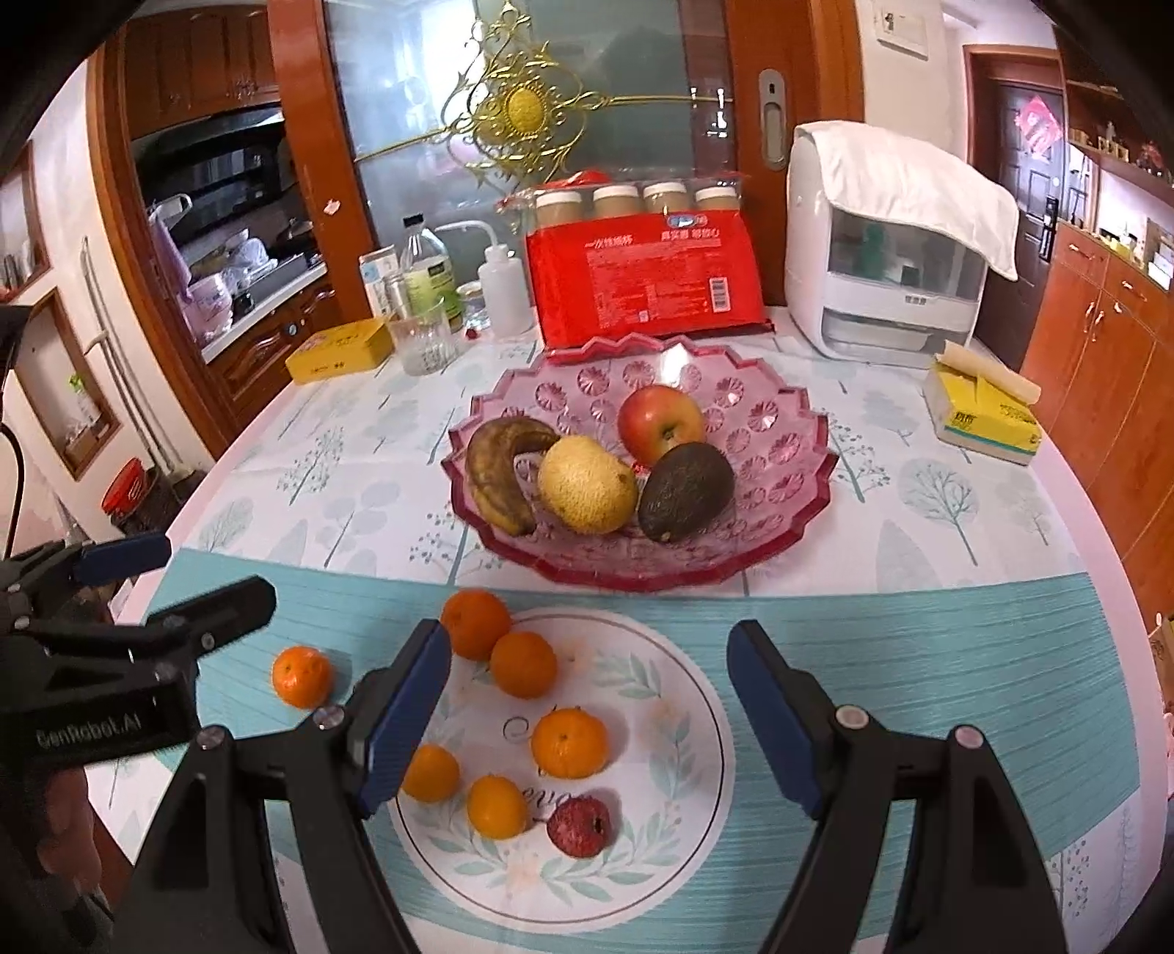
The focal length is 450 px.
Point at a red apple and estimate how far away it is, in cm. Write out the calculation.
Pixel: (658, 419)
Edge pixels: (620, 439), (694, 403)
Size in the image = sqrt((694 - 620)^2 + (439 - 403)^2) = 82 px
Actual size: about 6.4 cm
Distance = focal length * actual size / size in the image = 450 * 6.4 / 82 = 35.1 cm
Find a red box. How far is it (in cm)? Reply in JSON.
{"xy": [679, 273], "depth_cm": 46.6}
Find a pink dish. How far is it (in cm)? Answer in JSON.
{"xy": [764, 425], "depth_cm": 33.6}
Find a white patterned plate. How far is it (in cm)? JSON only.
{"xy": [666, 787], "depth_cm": 20.3}
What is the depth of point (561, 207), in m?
0.432
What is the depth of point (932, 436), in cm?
36.5
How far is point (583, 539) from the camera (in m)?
0.305
